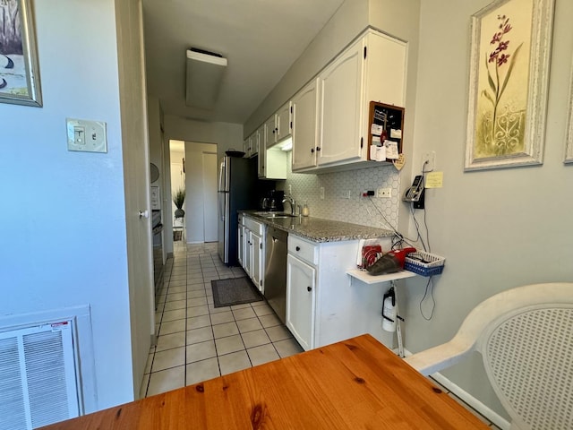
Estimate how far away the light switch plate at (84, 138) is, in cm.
99.5
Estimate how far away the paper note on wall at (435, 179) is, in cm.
151.9
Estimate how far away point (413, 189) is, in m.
1.589
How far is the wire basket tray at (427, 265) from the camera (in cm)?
147.5
